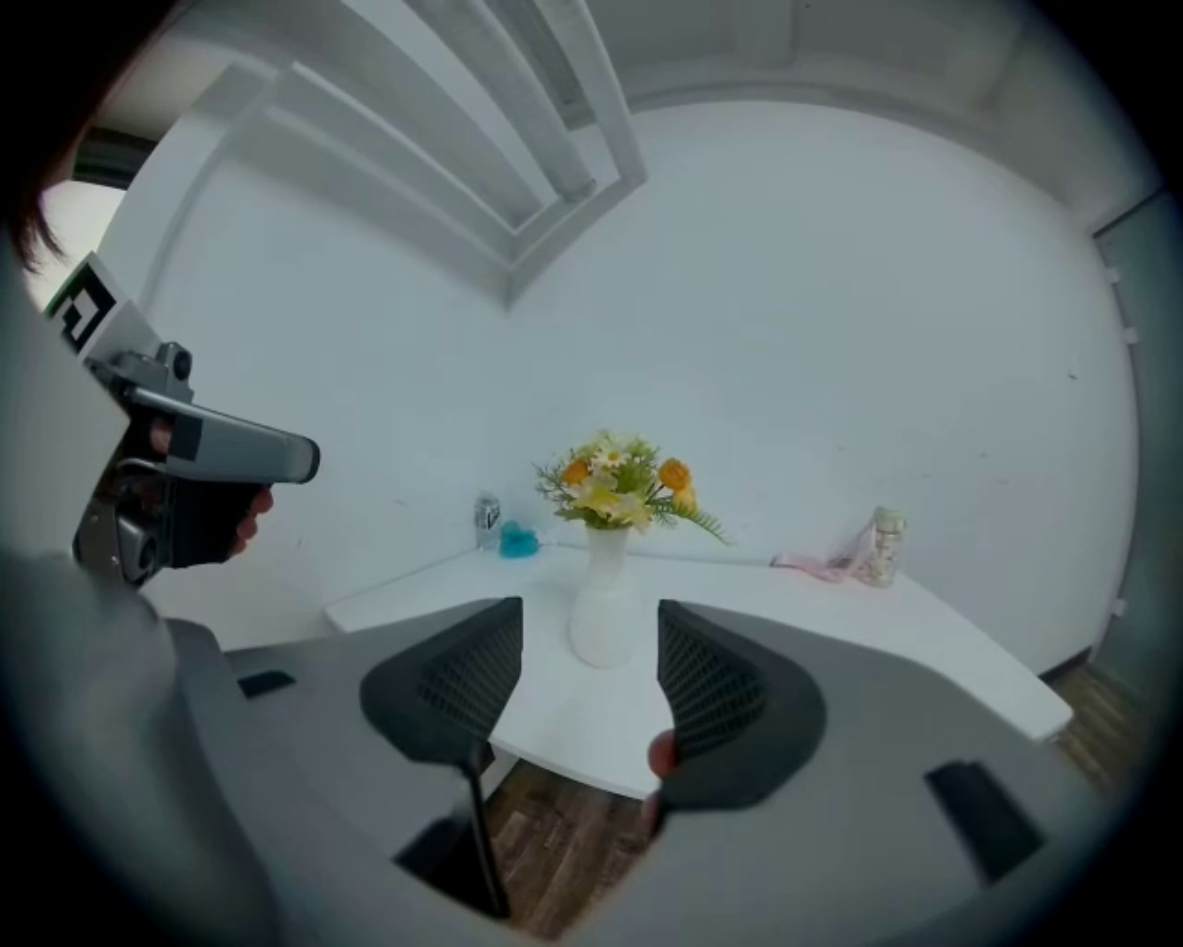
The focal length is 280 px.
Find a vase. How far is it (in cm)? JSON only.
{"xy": [605, 639], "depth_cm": 32.8}
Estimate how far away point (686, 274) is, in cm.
66.8
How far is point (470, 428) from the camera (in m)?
0.769
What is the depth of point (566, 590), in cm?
55.8
